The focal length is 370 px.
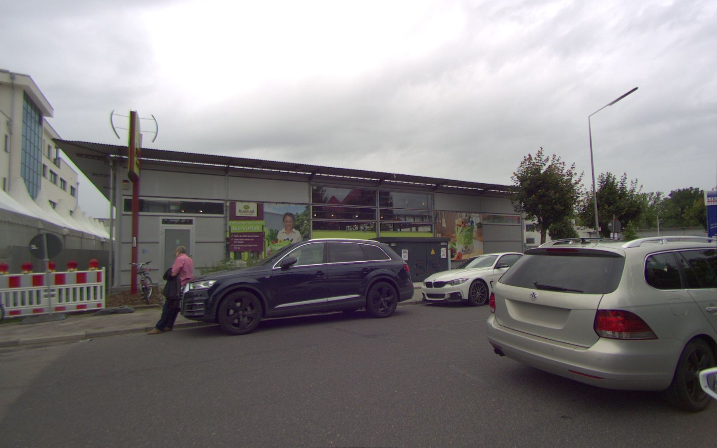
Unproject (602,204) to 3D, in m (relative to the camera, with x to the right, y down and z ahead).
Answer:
(17.13, -1.53, 26.09)

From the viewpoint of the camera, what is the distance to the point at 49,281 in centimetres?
858

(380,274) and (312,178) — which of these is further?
(312,178)

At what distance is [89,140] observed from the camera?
12144 mm

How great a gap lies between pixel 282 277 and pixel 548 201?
698 inches

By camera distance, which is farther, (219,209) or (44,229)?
(44,229)

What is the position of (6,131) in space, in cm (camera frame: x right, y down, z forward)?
(-2809, -725, 2909)

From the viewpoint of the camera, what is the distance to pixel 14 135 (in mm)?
29696

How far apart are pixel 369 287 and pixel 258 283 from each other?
7.77ft

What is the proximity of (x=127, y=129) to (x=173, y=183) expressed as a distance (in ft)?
15.1

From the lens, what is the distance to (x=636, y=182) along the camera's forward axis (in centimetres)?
2539

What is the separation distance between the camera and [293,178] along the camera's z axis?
17.1 m

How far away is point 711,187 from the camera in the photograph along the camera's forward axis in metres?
31.9

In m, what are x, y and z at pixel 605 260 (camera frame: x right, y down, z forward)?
(2.04, 0.27, 3.08)

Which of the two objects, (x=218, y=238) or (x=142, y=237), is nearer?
(x=142, y=237)

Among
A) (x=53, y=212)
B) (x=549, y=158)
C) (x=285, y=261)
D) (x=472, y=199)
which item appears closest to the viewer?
(x=285, y=261)

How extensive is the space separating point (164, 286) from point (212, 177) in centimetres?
901

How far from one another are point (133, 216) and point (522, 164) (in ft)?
62.1

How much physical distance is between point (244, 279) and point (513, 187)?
59.0 feet

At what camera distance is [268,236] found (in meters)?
16.3

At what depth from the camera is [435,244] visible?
640 inches

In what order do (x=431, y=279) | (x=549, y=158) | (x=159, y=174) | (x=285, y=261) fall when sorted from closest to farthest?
(x=285, y=261) < (x=431, y=279) < (x=159, y=174) < (x=549, y=158)

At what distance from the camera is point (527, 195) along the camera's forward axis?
19441mm
